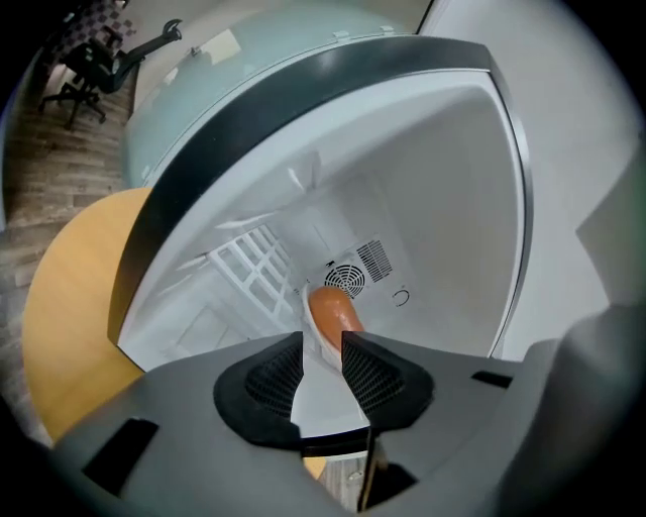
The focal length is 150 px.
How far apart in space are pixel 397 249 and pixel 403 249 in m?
0.012

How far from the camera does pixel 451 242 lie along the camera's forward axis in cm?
13.8

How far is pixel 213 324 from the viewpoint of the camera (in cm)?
24.0

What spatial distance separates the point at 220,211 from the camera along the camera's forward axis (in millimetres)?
47

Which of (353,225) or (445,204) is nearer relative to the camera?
(445,204)

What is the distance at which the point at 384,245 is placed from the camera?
0.273 meters

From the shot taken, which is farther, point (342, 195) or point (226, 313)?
point (226, 313)

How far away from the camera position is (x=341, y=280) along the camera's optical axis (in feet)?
0.945

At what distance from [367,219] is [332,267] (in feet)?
0.347

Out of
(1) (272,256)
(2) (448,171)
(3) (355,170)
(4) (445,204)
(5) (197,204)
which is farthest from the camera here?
(3) (355,170)

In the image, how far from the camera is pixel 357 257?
0.913ft

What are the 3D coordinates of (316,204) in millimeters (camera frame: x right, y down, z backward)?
(-13, -87, -239)

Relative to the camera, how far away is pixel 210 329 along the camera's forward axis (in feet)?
0.747

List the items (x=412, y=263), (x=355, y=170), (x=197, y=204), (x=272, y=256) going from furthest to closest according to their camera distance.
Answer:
(x=412, y=263), (x=355, y=170), (x=272, y=256), (x=197, y=204)

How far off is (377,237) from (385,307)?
0.169 metres

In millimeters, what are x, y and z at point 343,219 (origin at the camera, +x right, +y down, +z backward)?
(32, -65, -251)

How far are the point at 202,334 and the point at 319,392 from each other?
0.930 feet

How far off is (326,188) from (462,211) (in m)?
0.187

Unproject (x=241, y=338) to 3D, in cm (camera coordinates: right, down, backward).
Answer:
(-17.9, 17.5, -28.4)

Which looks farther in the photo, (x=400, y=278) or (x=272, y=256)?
(x=400, y=278)

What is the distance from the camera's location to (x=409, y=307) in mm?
334

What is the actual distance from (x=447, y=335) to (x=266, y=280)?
1.128 feet

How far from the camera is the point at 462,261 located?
13.4cm
